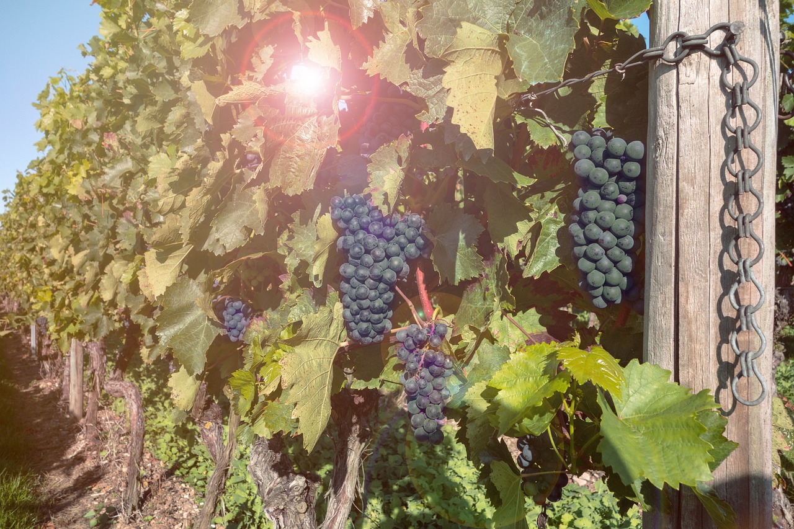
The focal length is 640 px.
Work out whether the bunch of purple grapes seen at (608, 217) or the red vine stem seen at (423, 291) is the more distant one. The red vine stem
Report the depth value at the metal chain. Around 22.2in
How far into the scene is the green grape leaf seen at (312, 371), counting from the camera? Around 29.5in
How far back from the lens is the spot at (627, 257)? Around 24.2in
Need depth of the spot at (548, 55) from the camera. Around 23.4in
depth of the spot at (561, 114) Around 26.8in
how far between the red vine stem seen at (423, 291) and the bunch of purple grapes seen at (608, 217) Around 9.0in
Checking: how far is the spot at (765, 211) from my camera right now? Around 22.0in
